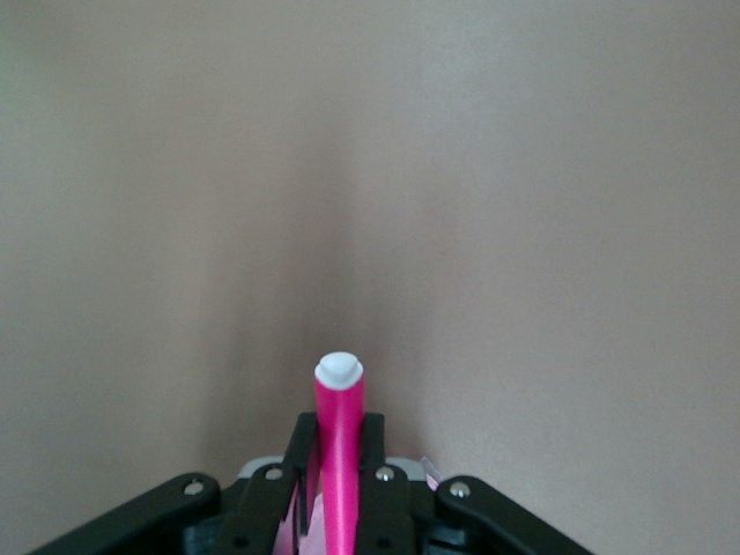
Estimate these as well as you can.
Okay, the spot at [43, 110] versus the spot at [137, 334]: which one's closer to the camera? Weighing the spot at [43, 110] against the spot at [137, 334] for camera distance, the nearer is the spot at [137, 334].
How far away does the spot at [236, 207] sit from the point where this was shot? The spot at [236, 207] appears at a camera distance of 34.8cm.
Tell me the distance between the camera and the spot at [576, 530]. The camera sees the spot at [576, 530] at a depth of 26.7cm.
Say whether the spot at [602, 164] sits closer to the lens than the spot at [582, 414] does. no
